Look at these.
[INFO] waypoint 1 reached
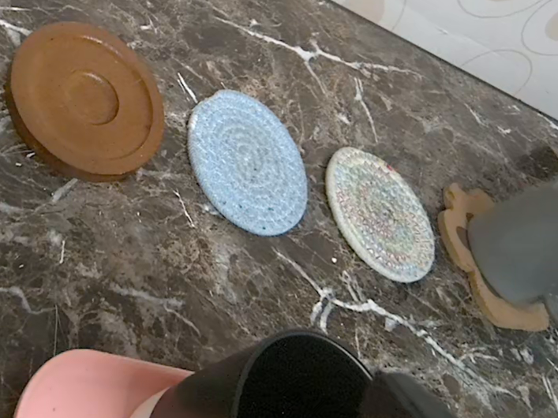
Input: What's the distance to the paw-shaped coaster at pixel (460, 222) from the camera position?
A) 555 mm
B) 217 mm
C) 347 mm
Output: A
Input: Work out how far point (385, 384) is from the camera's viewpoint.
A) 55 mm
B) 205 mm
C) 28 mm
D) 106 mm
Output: D
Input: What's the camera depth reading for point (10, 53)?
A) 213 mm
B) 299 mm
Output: B
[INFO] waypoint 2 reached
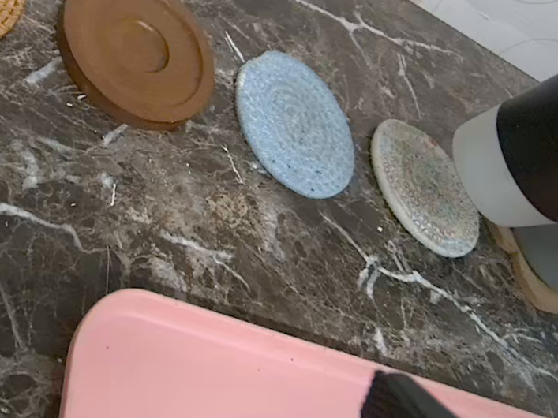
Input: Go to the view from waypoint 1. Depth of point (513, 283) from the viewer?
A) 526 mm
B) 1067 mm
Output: A
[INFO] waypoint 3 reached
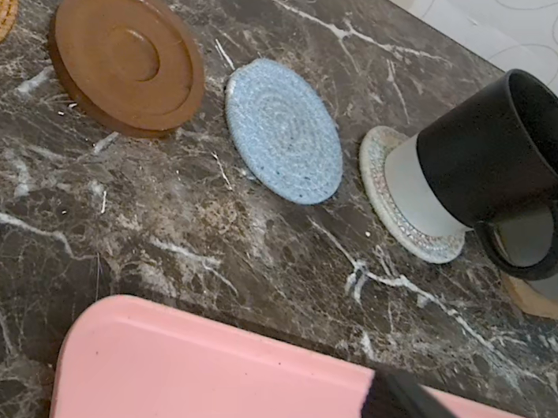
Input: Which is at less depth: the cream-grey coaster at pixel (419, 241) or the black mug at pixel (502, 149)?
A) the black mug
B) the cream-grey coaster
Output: A
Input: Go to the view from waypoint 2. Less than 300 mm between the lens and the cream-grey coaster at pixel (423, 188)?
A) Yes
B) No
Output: B
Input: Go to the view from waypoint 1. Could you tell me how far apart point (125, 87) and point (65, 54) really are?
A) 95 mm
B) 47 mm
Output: B
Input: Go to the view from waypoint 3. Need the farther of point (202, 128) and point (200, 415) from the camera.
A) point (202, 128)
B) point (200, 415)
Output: A
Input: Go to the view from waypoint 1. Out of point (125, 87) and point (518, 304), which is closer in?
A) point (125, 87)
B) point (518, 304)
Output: A
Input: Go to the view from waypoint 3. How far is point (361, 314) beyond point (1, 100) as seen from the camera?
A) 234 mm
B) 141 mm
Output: B
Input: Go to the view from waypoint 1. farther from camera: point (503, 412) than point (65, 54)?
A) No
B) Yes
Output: B
